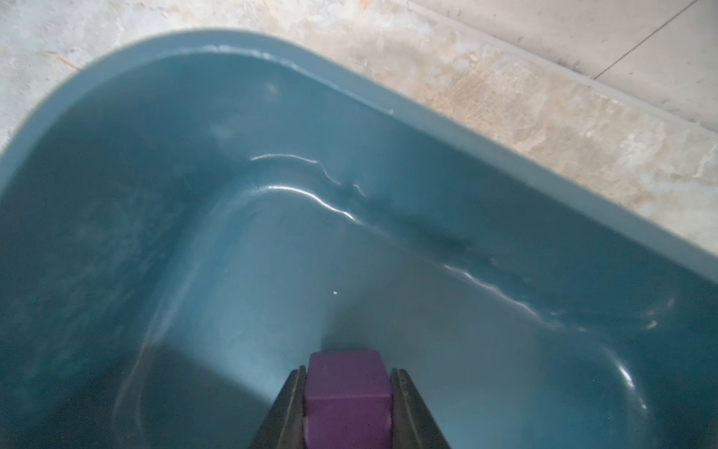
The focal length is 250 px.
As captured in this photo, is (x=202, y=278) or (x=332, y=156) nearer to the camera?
(x=332, y=156)

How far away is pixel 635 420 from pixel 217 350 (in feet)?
0.630

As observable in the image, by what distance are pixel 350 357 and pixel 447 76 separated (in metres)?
0.136

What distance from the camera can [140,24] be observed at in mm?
131

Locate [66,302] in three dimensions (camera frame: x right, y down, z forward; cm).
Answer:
(-8.8, 2.0, 7.7)

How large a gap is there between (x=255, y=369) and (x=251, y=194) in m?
0.076

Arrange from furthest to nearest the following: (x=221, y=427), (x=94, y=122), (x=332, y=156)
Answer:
1. (x=221, y=427)
2. (x=332, y=156)
3. (x=94, y=122)

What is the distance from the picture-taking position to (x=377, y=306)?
0.121 m

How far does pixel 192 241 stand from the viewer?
113 millimetres

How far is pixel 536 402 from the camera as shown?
11.9 cm

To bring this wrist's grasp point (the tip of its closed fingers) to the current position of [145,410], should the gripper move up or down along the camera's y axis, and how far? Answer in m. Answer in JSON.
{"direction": "down", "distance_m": 0.023}

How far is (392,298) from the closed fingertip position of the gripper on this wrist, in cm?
3.8

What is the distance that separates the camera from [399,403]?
7.2cm

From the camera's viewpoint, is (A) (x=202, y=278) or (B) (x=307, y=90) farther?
(A) (x=202, y=278)

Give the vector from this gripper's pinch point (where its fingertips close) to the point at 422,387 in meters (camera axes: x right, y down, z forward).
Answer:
(0.033, 0.018, 0.024)

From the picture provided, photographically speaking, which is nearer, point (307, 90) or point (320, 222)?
point (307, 90)

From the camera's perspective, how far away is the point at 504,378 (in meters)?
0.120

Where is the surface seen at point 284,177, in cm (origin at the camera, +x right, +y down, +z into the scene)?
(-3.1, -2.3, 11.5)

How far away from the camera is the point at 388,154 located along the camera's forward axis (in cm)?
7.2

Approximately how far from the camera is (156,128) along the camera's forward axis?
0.237ft

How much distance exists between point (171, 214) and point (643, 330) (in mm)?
185

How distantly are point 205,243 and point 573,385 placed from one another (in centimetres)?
18.3

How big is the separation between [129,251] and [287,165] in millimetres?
64

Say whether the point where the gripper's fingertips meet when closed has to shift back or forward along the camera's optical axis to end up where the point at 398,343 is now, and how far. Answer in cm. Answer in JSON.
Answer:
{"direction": "forward", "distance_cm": 2.5}

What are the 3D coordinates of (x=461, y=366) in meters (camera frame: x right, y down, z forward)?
(0.053, 0.060, 0.120)

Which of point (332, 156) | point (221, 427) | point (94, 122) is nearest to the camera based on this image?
point (94, 122)

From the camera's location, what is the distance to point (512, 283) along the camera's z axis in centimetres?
11.4
